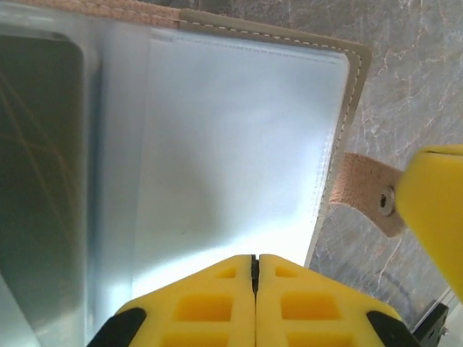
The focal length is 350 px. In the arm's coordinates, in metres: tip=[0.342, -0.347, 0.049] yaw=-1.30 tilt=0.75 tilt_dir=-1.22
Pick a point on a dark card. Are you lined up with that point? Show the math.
Dark card: pixel (27, 153)
Where the gripper would land if lowered vertically: (217, 243)
Gap right in the image ≈ -0.040 m
Gap up in the image ≈ 0.040 m
Image right, in the arm's axes = (cos(yaw), sin(yaw)) = (cos(-1.30), sin(-1.30)) = (0.267, -0.964)
Image up, in the arm's axes = (-sin(yaw), cos(yaw)) = (0.964, 0.267)
Move = gap right * image right + gap up * image up = -0.040 * (0.267, -0.964) + 0.040 * (0.964, 0.267) = (0.028, 0.049) m
Target = tip + move = (0.342, -0.347) + (0.028, 0.049) = (0.370, -0.298) m
Length of the move = sqrt(0.028^2 + 0.049^2) = 0.056 m
Lined up (within 0.02 m)? 0.056 >= 0.02, so no
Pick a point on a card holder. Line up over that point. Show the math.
Card holder: pixel (237, 144)
Where the gripper would land if lowered vertically: (217, 243)
Gap right in the image ≈ 0.009 m
Gap up in the image ≈ 0.031 m
Image right, in the arm's axes = (cos(yaw), sin(yaw)) = (cos(-1.30), sin(-1.30)) = (0.267, -0.964)
Image up, in the arm's axes = (-sin(yaw), cos(yaw)) = (0.964, 0.267)
Move = gap right * image right + gap up * image up = 0.009 * (0.267, -0.964) + 0.031 * (0.964, 0.267) = (0.032, 0.000) m
Target = tip + move = (0.342, -0.347) + (0.032, 0.000) = (0.374, -0.347) m
Length of the move = sqrt(0.032^2 + 0.000^2) = 0.032 m
Lined up already (within 0.02 m)? 0.032 >= 0.02, so no
